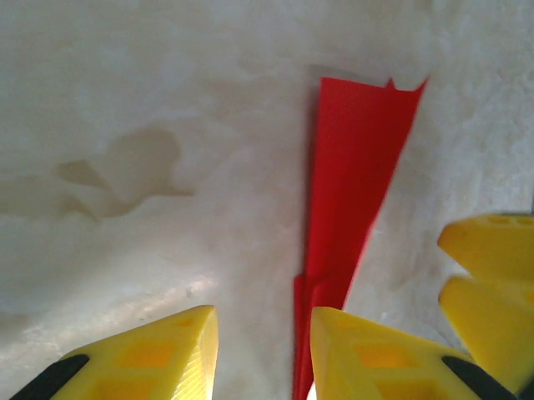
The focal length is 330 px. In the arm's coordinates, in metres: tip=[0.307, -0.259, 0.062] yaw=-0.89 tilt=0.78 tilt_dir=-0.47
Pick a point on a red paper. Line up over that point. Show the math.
Red paper: pixel (365, 120)
Going straight down, the gripper lands at: (183, 274)
Gap right in the image ≈ 0.101 m
Gap up in the image ≈ 0.063 m
Image right, in the arm's axes = (cos(yaw), sin(yaw)) = (cos(-0.89), sin(-0.89)) = (0.629, -0.777)
Image up, in the arm's axes = (-sin(yaw), cos(yaw)) = (0.777, 0.629)
Move = gap right * image right + gap up * image up = 0.101 * (0.629, -0.777) + 0.063 * (0.777, 0.629) = (0.112, -0.039) m
New position = tip + move = (0.307, -0.259) + (0.112, -0.039) = (0.419, -0.298) m
Distance to move = sqrt(0.112^2 + (-0.039)^2) = 0.119 m
Lined up to begin with (within 0.02 m)? 0.119 >= 0.02, so no
